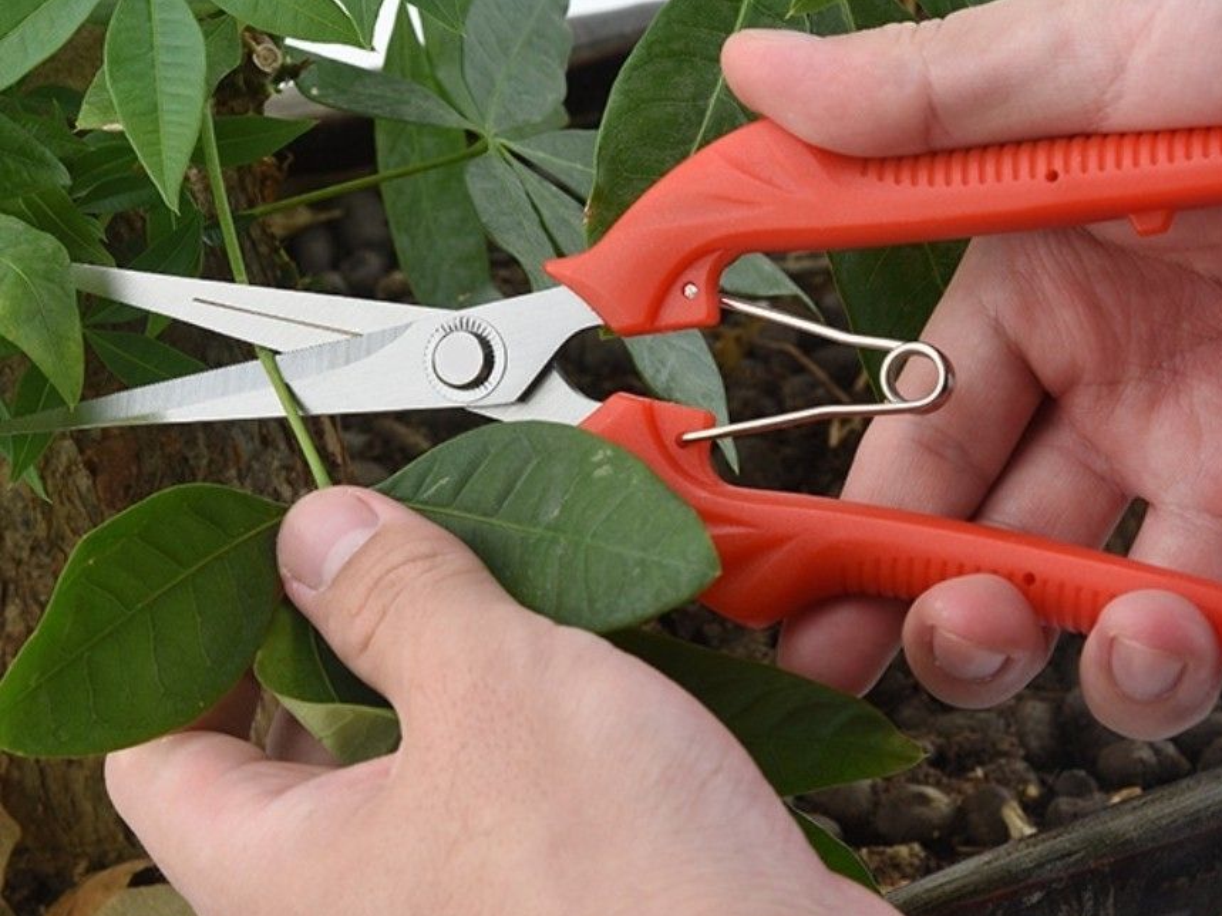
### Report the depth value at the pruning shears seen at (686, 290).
15.4 inches

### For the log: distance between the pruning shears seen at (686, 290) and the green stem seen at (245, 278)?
2.7 inches

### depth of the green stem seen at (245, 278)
16.6 inches

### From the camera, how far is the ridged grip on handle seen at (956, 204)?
15.0 inches

